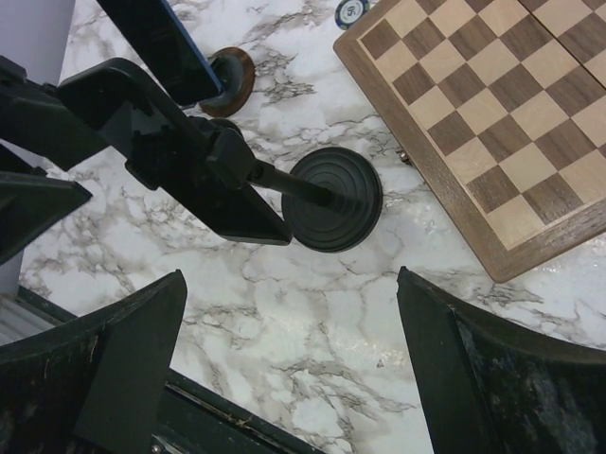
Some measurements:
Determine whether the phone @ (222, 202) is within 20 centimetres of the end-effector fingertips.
yep
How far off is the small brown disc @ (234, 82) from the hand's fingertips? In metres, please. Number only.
0.385
